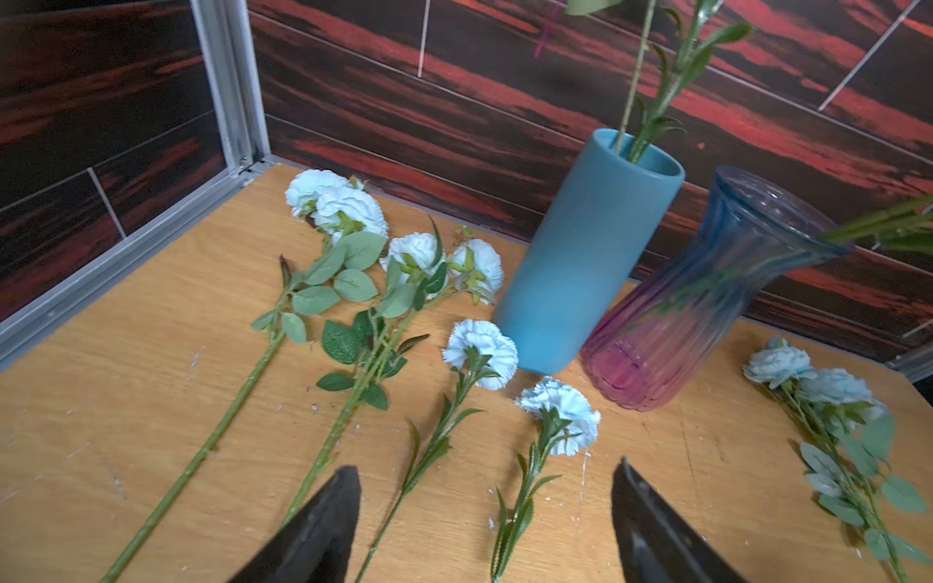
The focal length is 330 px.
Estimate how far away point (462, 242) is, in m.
0.38
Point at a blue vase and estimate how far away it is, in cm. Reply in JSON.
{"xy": [613, 197], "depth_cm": 22.4}
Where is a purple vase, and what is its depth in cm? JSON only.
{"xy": [656, 336], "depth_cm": 29.8}
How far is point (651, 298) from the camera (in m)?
0.30
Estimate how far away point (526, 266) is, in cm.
29.8
